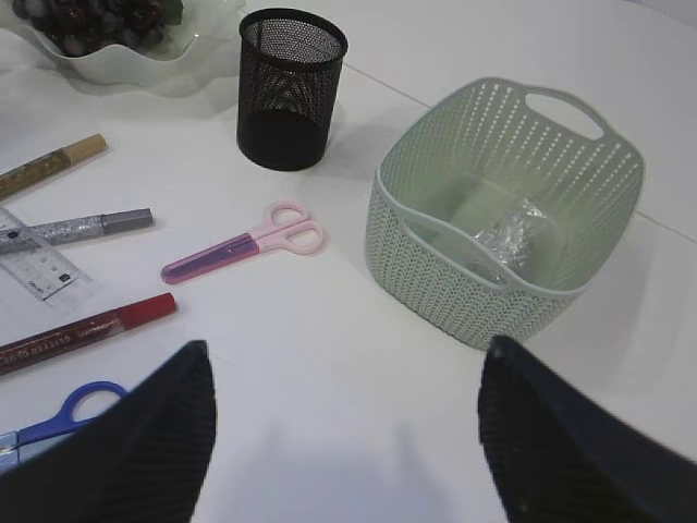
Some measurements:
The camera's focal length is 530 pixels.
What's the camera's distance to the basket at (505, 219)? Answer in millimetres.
Depth: 409 millimetres.
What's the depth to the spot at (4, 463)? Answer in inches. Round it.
It's about 10 inches away.
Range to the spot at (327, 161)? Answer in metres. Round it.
It's about 0.48 metres away.
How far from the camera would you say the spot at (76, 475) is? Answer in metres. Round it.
It's roughly 0.07 metres from the lens.
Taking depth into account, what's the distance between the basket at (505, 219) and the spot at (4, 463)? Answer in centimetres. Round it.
Roughly 35 centimetres in a straight line.
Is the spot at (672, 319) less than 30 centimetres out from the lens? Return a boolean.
false
